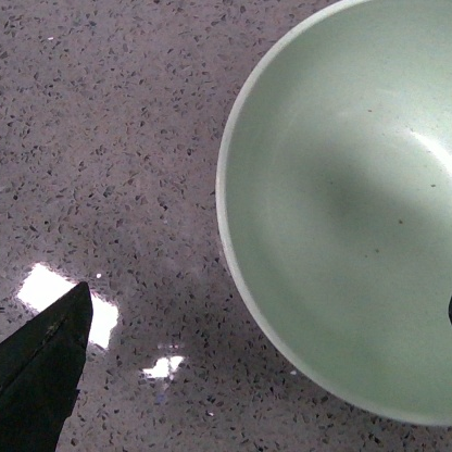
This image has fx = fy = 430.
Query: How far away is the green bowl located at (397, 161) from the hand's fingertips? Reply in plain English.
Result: Straight-line range from the fingertips to the green bowl: 106 millimeters.
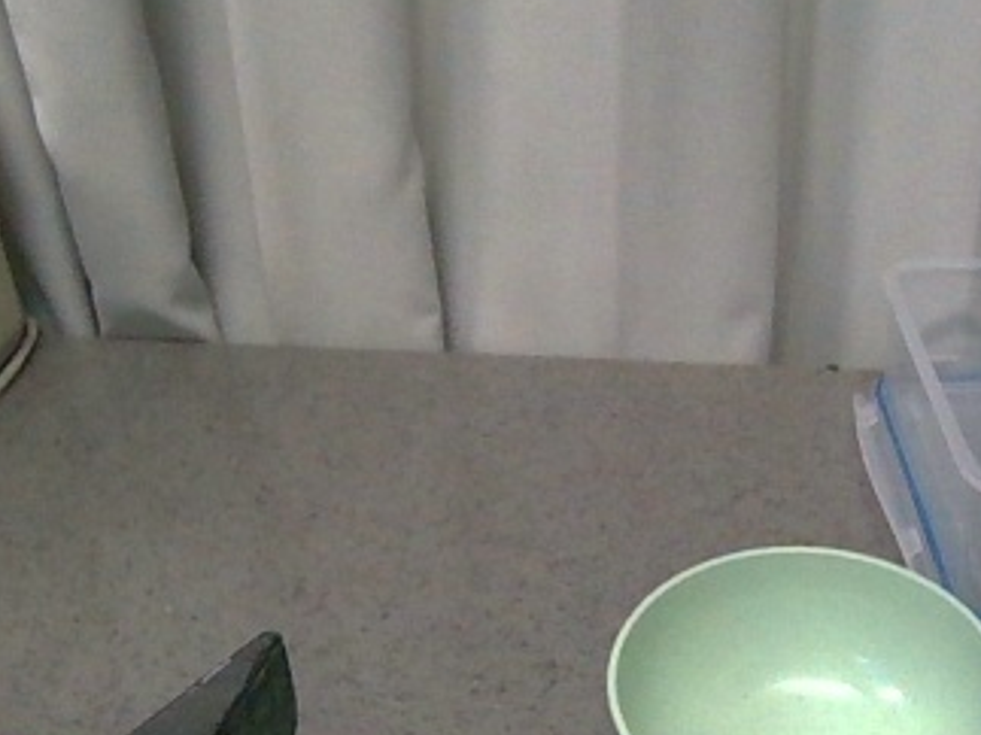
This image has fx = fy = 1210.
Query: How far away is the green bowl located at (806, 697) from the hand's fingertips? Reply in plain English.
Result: Straight-line range from the fingertips to the green bowl: 373 millimeters.
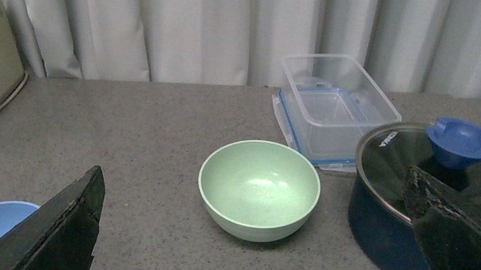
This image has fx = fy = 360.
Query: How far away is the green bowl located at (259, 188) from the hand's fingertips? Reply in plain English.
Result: Straight-line range from the fingertips to the green bowl: 372 millimeters.
